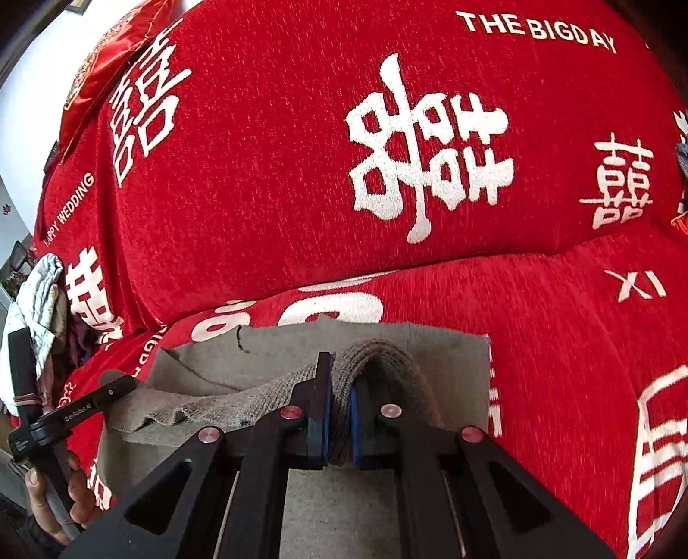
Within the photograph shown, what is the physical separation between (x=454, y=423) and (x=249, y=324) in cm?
30.4

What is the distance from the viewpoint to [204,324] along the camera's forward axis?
0.41m

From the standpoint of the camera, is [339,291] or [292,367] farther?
[339,291]

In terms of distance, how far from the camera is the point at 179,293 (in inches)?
15.57

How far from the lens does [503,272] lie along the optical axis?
28.4cm

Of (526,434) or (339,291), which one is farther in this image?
(339,291)

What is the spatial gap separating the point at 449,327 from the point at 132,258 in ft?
1.75

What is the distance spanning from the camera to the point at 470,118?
223mm

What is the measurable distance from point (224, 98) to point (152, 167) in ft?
0.52

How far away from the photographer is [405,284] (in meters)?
0.31

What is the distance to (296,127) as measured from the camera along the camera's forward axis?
252 millimetres

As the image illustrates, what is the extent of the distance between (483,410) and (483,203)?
8.36 inches

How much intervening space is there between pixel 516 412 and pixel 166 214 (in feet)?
1.55

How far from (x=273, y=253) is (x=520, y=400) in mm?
311

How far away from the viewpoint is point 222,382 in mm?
273

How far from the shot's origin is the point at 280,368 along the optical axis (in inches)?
10.43

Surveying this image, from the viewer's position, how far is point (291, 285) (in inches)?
14.49

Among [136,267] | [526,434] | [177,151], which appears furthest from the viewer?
[136,267]

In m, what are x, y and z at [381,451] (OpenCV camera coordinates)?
(0.011, 0.048, 0.063)

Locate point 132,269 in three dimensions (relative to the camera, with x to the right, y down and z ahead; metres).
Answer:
(-0.413, -0.026, 0.400)

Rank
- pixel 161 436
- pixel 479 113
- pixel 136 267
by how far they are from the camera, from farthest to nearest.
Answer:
pixel 136 267 > pixel 479 113 > pixel 161 436

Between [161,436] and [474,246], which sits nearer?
[161,436]

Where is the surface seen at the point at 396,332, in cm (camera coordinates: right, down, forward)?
(5.1, 5.1, 25.1)
